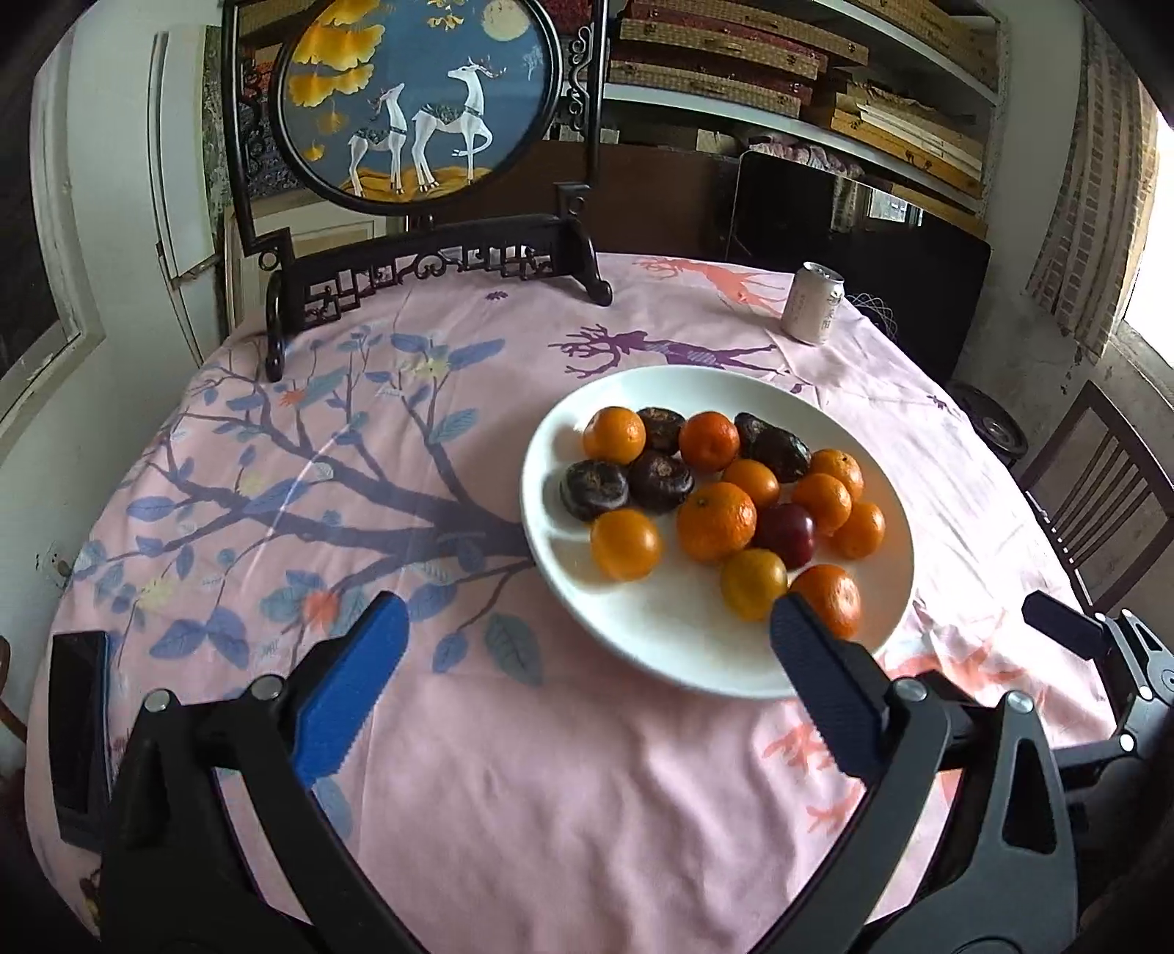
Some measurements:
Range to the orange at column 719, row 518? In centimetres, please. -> 22.7 centimetres.
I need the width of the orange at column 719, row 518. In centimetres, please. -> 4.4 centimetres.
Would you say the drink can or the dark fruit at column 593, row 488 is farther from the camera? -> The drink can.
